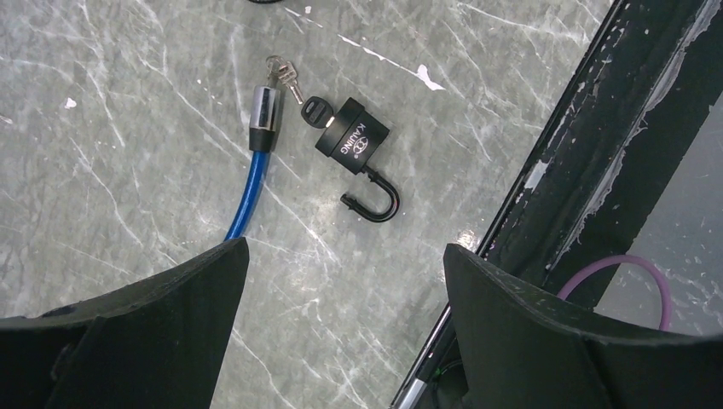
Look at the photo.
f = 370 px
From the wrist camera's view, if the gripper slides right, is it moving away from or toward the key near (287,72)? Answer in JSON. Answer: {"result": "away from"}
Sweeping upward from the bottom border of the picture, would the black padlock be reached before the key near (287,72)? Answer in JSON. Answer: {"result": "yes"}
